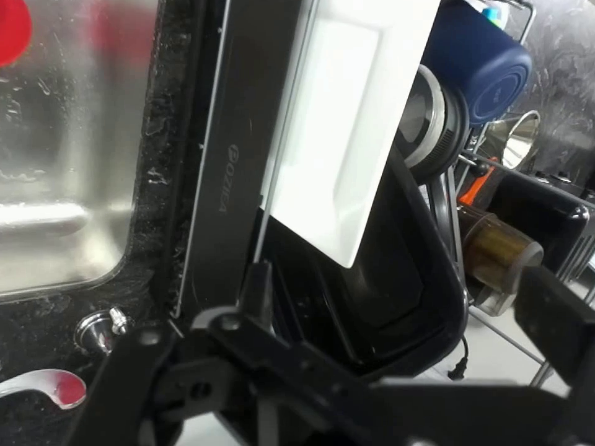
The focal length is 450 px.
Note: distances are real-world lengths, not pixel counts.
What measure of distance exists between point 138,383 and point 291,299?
0.913 ft

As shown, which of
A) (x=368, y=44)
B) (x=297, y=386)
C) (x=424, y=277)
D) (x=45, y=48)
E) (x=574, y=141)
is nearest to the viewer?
(x=297, y=386)

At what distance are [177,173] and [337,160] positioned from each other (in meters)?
0.200

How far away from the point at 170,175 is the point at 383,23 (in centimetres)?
28.7

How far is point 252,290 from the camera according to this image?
0.446 ft

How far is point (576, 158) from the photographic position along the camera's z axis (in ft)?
4.413

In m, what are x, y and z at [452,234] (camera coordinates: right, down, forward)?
(0.164, 0.012, 0.475)

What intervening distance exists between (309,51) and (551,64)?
2.725 feet

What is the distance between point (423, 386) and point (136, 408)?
0.057m

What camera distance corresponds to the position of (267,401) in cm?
9.6

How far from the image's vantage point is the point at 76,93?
1.634 ft

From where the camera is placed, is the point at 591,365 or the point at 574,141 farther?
the point at 574,141

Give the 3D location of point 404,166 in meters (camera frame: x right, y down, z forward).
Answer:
(0.068, -0.036, 0.287)

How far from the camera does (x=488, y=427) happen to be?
82mm

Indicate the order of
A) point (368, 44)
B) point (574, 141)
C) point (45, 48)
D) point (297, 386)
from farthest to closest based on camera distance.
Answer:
1. point (574, 141)
2. point (45, 48)
3. point (368, 44)
4. point (297, 386)

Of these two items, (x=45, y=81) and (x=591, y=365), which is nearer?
(x=591, y=365)

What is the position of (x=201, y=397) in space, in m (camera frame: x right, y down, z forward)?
(-0.024, 0.044, 0.116)

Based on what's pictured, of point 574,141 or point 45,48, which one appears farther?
point 574,141

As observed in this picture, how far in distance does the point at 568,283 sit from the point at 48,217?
114.5 cm

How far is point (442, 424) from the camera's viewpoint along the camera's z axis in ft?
0.262

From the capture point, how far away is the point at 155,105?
1.403ft

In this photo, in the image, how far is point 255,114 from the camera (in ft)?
1.134

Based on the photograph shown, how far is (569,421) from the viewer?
0.238 feet
